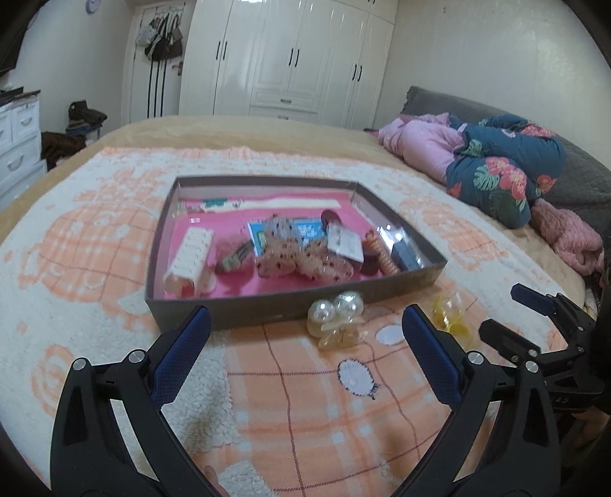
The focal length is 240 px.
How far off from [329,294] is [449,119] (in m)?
1.792

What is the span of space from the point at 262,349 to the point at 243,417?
55 millimetres

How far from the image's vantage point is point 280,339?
169 mm

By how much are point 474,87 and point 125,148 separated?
2.359 metres

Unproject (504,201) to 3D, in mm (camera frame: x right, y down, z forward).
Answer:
(620, -130, 528)

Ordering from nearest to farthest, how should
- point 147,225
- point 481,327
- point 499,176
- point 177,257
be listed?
point 481,327 → point 177,257 → point 147,225 → point 499,176

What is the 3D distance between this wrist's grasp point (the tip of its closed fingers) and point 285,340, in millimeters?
56

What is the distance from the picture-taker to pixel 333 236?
0.253 metres

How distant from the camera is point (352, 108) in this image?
254.7 cm

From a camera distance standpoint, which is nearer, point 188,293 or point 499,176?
point 188,293

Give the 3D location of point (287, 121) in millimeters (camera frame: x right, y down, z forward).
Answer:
(-120, -820, 1437)

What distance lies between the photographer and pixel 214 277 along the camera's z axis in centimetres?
20.4

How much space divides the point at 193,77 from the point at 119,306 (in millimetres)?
2683

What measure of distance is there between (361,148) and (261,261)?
998mm

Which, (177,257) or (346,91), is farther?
(346,91)

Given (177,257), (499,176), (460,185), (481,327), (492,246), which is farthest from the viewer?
(460,185)

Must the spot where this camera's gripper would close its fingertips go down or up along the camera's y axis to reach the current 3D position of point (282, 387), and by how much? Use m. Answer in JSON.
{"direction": "down", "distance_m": 0.060}

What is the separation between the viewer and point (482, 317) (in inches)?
8.41

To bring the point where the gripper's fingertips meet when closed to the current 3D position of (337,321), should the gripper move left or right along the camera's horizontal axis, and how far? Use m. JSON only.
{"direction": "right", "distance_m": 0.023}

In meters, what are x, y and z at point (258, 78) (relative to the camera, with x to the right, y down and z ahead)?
(-0.507, -1.795, 2.074)

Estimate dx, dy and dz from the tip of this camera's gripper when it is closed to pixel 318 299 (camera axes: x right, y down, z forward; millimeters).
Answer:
(10, 9, 47)

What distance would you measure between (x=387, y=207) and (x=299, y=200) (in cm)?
13.9

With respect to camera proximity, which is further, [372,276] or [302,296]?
[372,276]

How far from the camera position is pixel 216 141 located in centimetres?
64.2

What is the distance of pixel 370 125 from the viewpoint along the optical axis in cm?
274.1

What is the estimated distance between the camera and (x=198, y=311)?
0.326ft

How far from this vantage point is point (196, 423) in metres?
0.097
